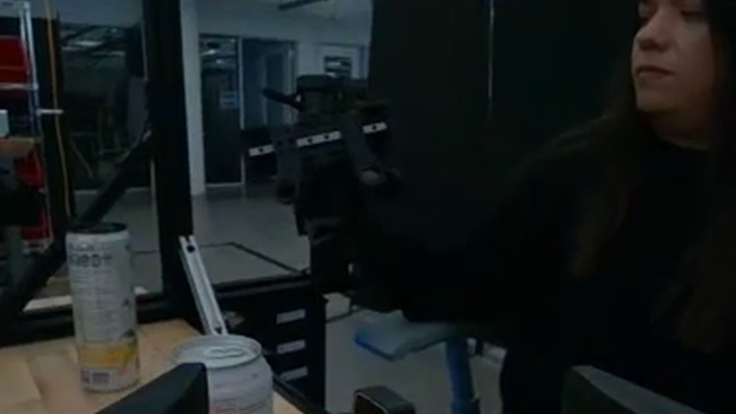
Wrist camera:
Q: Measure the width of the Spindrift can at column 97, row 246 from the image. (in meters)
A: Approximately 0.055 m
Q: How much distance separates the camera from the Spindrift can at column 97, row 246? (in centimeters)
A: Approximately 56.9 cm
